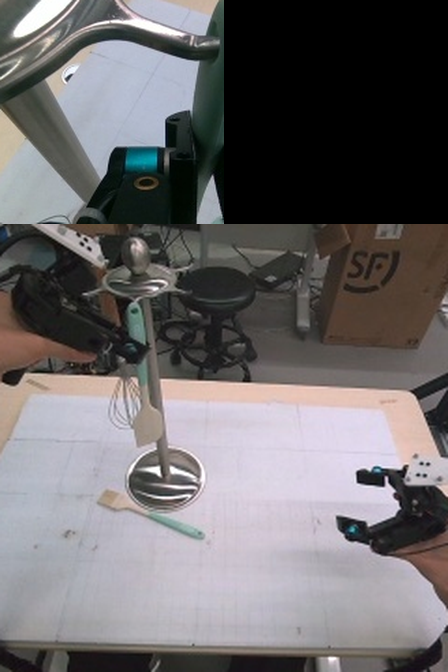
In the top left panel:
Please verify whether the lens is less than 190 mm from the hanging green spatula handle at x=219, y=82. Yes
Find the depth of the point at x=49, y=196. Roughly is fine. 451 mm
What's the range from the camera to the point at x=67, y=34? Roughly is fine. 95 mm
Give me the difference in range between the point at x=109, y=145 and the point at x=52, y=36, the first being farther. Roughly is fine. 385 mm
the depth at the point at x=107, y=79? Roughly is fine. 549 mm
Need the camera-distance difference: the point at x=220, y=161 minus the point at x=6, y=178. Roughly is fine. -382 mm
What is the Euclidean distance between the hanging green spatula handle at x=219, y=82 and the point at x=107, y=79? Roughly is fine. 472 mm
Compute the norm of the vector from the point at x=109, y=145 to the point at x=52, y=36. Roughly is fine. 393 mm
